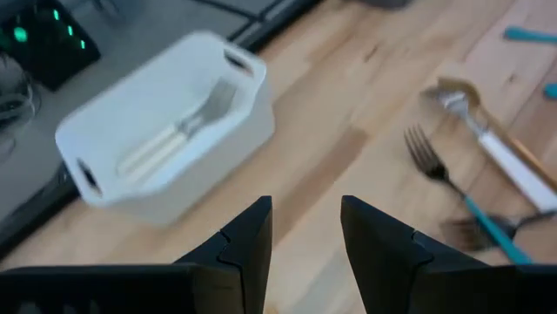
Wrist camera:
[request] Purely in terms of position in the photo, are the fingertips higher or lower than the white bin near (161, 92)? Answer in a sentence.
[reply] The fingertips are lower in the photo.
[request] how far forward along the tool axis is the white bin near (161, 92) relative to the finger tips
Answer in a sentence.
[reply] Looking down the gripper's axis, the fingertips are behind the white bin near (161, 92) by 249 mm.
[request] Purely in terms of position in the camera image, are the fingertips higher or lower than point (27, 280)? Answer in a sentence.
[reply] In the camera image, the fingertips appear higher than point (27, 280).
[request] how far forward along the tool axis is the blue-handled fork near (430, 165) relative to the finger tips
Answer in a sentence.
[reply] Looking down the gripper's axis, the fingertips are behind the blue-handled fork near (430, 165) by 152 mm.
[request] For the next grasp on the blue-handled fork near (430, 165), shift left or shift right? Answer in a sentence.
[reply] Compared with the jaws, the blue-handled fork near (430, 165) is off to the right.
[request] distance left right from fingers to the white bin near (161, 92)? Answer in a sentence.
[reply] The left-right offset of the white bin near (161, 92) with respect to the end effector is 156 mm left.
